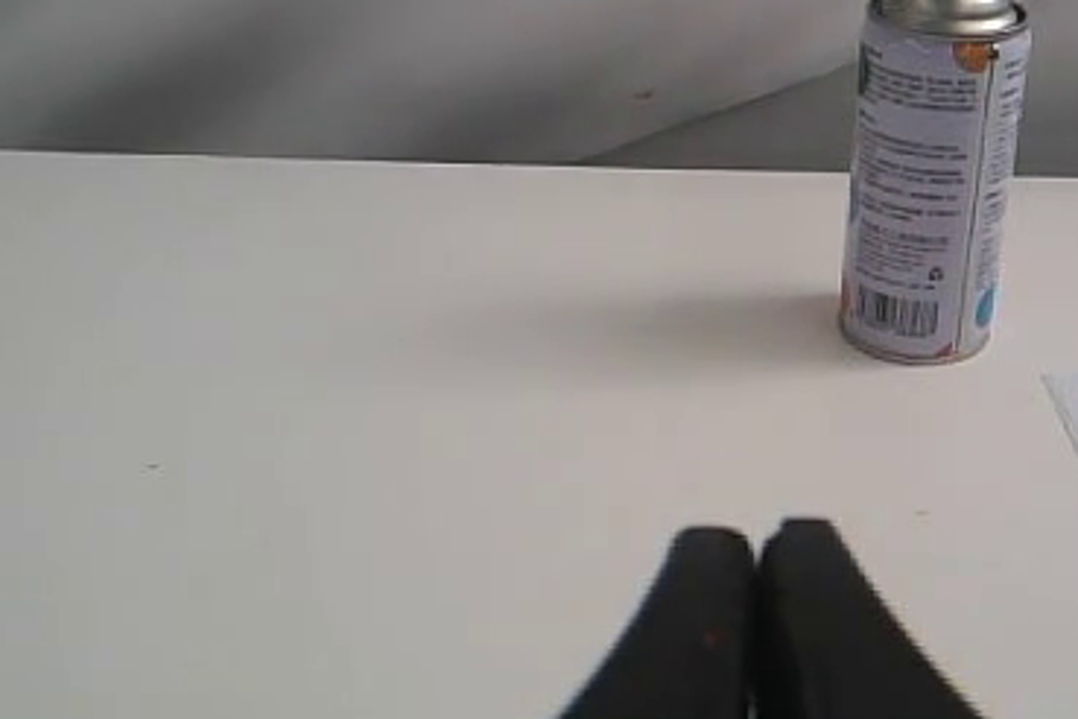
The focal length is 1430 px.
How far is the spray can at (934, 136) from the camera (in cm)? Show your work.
Real size: about 5.8 cm
Edges: (853, 127), (1015, 146)
Size in pixels = sqrt((1015 - 853)^2 + (146 - 127)^2) = 163 px
Depth = focal length * real size / size in pixels = 1430 * 5.8 / 163 = 50.9 cm
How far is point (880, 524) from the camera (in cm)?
46.3
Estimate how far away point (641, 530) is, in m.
0.456
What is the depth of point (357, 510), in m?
0.462
